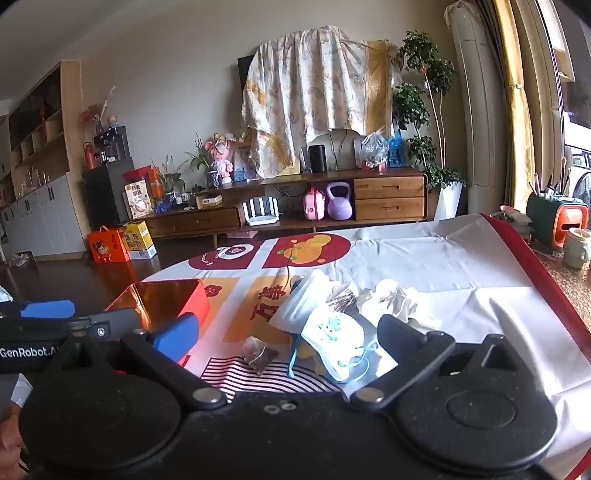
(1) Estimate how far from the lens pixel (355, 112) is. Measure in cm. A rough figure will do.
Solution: About 173 cm
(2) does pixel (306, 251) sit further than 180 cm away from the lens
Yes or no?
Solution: No
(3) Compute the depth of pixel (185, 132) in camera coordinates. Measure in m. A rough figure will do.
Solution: About 2.09 m
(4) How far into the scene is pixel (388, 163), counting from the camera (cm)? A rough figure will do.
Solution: About 186 cm
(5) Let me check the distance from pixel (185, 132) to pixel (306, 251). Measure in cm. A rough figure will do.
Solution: About 195 cm
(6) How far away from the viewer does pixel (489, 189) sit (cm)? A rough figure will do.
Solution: About 149 cm
